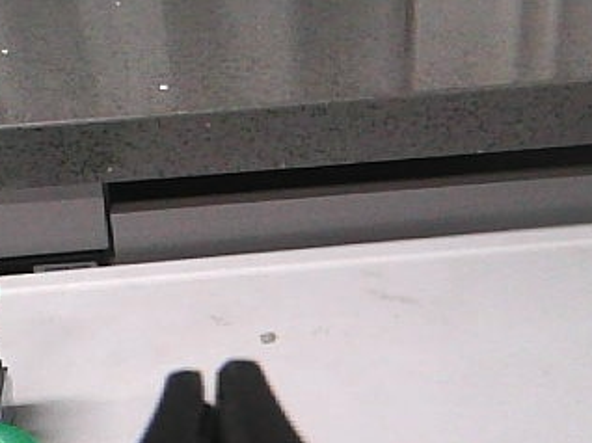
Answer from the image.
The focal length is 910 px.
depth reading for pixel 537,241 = 57.6 cm.
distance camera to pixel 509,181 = 57.7 cm.
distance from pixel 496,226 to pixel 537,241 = 2.7 cm.
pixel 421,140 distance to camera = 54.0 cm.
